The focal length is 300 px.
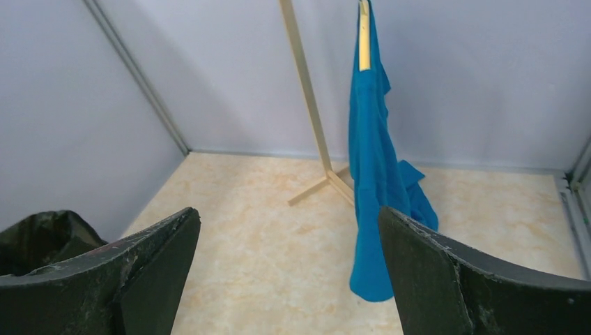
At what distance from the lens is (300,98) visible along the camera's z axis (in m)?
0.845

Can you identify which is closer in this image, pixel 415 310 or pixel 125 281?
pixel 125 281

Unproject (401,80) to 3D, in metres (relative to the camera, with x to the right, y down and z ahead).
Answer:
(0.246, -0.207, 0.700)

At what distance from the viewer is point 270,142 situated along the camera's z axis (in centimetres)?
100.7

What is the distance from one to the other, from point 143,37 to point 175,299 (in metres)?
0.968

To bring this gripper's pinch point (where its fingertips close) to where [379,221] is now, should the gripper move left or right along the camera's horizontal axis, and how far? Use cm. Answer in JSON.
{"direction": "right", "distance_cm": 4.5}

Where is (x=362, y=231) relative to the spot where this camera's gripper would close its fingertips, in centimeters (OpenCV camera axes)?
(8.2, 5.2, 20.4)

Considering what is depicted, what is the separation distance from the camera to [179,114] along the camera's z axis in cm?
106.6

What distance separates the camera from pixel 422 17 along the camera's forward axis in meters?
0.597

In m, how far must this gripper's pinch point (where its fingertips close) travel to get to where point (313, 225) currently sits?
0.632

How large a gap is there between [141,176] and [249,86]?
0.497m

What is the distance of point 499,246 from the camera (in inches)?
24.35

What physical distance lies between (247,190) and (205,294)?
12.68 inches

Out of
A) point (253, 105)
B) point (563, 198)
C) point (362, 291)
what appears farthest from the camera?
point (253, 105)

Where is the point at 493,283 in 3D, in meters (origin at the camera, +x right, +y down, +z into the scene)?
(0.042, 0.024, 0.064)

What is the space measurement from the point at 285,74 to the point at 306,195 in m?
0.332

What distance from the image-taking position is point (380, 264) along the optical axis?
14.68 inches

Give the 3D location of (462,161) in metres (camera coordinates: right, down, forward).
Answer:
(0.440, -0.021, 0.790)

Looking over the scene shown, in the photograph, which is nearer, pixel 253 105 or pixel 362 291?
pixel 362 291

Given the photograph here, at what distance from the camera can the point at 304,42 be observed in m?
0.730

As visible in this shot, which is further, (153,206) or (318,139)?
(153,206)

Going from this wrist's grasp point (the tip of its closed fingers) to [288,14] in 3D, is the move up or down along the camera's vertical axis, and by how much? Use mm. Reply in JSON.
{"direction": "up", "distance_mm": 308}

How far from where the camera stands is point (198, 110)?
39.99 inches

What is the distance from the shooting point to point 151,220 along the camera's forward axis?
926 millimetres

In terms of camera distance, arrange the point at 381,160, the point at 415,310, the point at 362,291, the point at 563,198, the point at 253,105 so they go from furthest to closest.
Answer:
the point at 253,105
the point at 563,198
the point at 362,291
the point at 381,160
the point at 415,310

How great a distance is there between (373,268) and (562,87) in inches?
22.48

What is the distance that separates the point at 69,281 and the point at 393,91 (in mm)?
751
